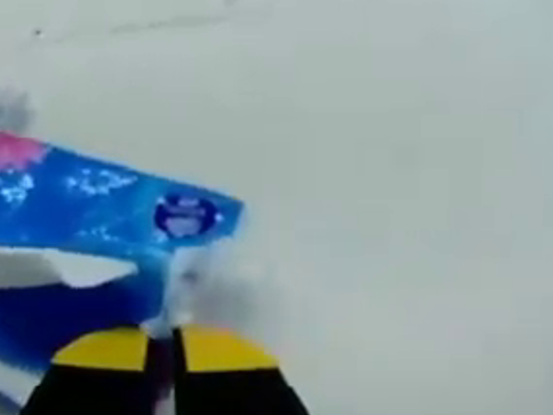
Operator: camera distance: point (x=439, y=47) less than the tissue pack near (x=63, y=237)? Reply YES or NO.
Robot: NO
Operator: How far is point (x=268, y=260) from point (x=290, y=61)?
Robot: 6.1 inches
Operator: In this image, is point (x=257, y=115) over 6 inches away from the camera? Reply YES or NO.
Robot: YES
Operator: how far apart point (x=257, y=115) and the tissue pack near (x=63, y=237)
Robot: 6.1 inches
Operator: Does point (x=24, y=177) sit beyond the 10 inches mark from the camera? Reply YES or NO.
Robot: NO
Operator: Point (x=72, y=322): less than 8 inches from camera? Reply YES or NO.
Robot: YES
